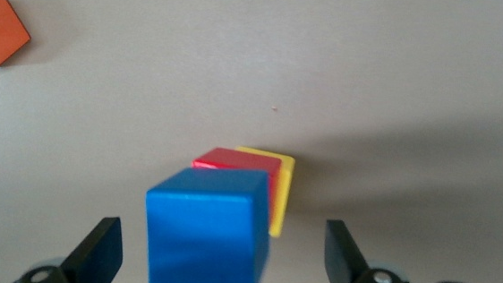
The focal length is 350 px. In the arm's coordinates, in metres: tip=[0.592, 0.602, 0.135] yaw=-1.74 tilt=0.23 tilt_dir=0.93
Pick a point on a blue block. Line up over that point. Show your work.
Blue block: pixel (202, 244)
Where the gripper would land: (227, 228)
Offset right in the image ≈ -0.002 m
Offset up in the image ≈ 0.004 m
Image right, in the arm's axes = (cos(yaw), sin(yaw)) = (cos(-1.74), sin(-1.74)) = (-0.168, -0.986)
Image up, in the arm's axes = (-sin(yaw), cos(yaw)) = (0.986, -0.168)
Move = offset right × image right + offset up × image up = -0.002 × (-0.168, -0.986) + 0.004 × (0.986, -0.168) = (0.004, 0.001) m
Target = tip + move = (0.592, 0.602) + (0.004, 0.001) = (0.596, 0.603) m
Distance to move = √(0.004² + 0.001²) = 0.004 m
Lined up already (within 0.02 m)? 0.004 < 0.02, so yes
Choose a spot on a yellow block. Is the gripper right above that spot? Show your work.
Yellow block: pixel (283, 191)
Where the gripper would land: (227, 228)
Offset right in the image ≈ 0.016 m
Offset up in the image ≈ -0.006 m, ignoring height (the point only appears above the landing spot because of the viewpoint)
Image right, in the arm's axes = (cos(yaw), sin(yaw)) = (cos(-1.74), sin(-1.74)) = (-0.168, -0.986)
Image up, in the arm's axes = (-sin(yaw), cos(yaw)) = (0.986, -0.168)
Move = offset right × image right + offset up × image up = 0.016 × (-0.168, -0.986) + (-0.006) × (0.986, -0.168) = (-0.009, -0.015) m
Target = tip + move = (0.592, 0.602) + (-0.009, -0.015) = (0.583, 0.587) m
Distance to move = √((-0.009)² + (-0.015)²) = 0.017 m
Lined up (within 0.02 m)? 0.017 < 0.02, so yes
